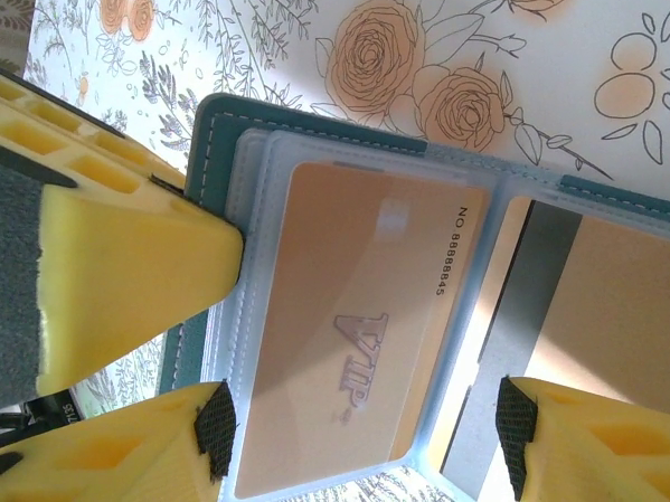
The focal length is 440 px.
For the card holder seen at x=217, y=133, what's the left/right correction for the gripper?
left 3 cm
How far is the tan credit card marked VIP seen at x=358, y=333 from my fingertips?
2 cm
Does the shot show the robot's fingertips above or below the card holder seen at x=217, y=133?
below
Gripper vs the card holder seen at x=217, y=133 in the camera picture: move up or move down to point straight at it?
up
